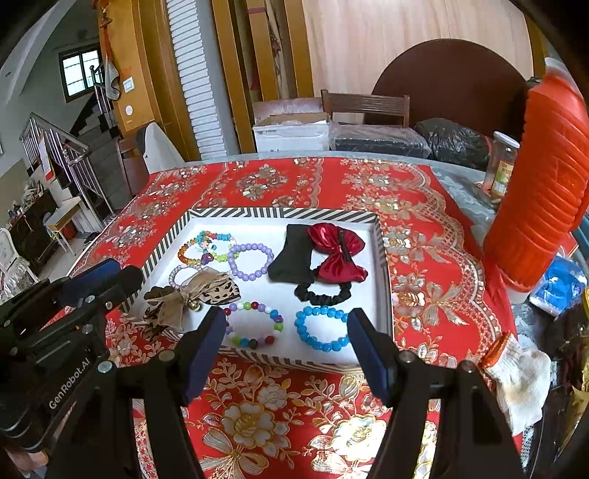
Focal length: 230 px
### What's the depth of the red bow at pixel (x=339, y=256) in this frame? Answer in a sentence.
Seen from the camera, the red bow at pixel (x=339, y=256) lies at a depth of 27.4 centimetres.

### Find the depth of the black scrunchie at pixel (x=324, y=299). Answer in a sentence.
The black scrunchie at pixel (x=324, y=299) lies at roughly 25.1 centimetres from the camera.

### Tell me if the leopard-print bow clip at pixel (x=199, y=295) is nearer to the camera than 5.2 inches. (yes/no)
No.

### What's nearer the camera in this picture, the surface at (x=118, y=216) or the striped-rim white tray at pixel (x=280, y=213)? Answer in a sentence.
In the comparison between the surface at (x=118, y=216) and the striped-rim white tray at pixel (x=280, y=213), the closer to the camera is the striped-rim white tray at pixel (x=280, y=213).

